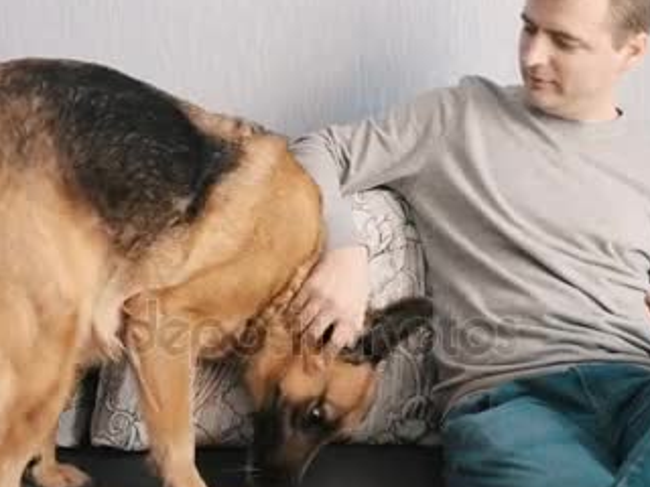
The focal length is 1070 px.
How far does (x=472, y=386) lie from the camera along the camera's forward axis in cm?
213

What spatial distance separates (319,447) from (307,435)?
0.04 meters

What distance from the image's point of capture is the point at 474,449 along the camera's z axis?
1.95 m

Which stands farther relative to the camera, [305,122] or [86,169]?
[305,122]

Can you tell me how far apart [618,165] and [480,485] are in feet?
2.53

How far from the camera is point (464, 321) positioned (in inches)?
86.1

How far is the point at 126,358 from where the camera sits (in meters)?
2.11

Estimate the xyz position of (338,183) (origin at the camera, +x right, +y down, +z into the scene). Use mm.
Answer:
(27, -125, 2226)

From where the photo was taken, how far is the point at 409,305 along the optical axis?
2231mm

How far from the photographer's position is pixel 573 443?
6.19 feet

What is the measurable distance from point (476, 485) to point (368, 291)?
0.51m

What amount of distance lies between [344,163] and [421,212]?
0.65 ft

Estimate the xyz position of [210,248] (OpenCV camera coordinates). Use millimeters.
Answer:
(-219, 9, 2051)

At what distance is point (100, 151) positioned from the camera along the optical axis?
1956 mm

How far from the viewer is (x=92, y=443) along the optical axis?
2.33m

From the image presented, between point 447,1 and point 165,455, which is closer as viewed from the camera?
point 165,455

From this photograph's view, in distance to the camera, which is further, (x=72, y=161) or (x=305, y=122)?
(x=305, y=122)

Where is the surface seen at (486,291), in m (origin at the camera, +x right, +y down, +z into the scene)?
(0.33, 0.10, 2.18)

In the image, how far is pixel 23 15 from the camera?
2.57 metres

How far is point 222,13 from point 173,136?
65 cm

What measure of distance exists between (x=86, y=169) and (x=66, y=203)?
75mm
